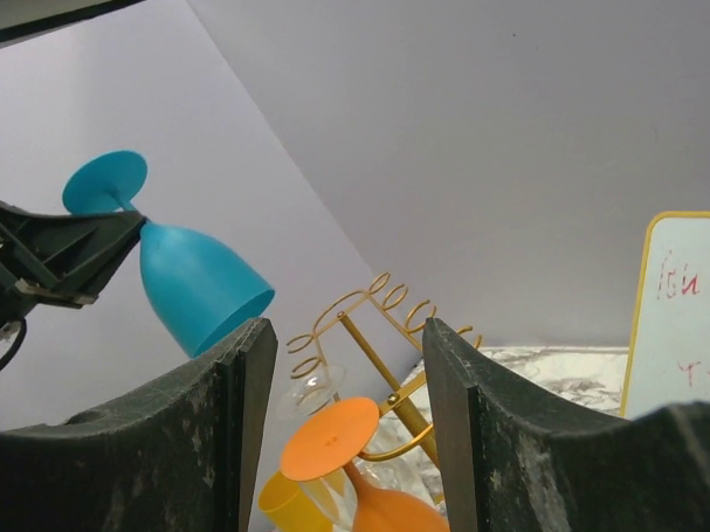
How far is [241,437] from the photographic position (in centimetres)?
10.9

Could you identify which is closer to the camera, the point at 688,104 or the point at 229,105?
the point at 688,104

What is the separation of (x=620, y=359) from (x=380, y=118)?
536mm

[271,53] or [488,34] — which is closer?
[488,34]

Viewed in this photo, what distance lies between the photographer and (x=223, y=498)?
0.315 ft

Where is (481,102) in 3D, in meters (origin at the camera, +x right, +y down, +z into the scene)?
(0.171, -0.222, 0.617)

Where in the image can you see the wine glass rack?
(384, 371)

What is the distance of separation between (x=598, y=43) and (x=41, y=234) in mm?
566

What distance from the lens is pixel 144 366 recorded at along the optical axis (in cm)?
78.2

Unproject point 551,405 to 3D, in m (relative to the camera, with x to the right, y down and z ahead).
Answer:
(0.033, 0.023, 0.075)

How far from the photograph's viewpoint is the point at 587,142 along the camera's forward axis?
0.56m

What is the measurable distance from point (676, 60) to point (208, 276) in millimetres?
495

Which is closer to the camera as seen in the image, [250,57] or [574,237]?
[574,237]

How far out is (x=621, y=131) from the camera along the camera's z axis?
525 mm

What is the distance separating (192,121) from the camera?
888 millimetres

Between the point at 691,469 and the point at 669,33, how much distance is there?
557 mm

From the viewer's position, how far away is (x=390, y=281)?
3.417ft

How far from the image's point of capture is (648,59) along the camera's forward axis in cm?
46.5
